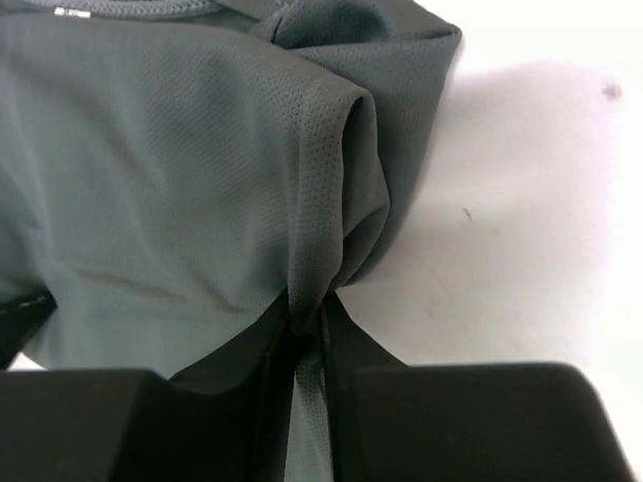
extra camera distance the grey cloth located at [164, 185] compared to pixel [212, 104]:
2.5 centimetres.
range to pixel [535, 23]:
9.4 centimetres.
greater camera distance (pixel [397, 115], pixel [358, 315]):
Pixel [358, 315].
distance from camera to pixel [476, 310]:
12.6 centimetres.
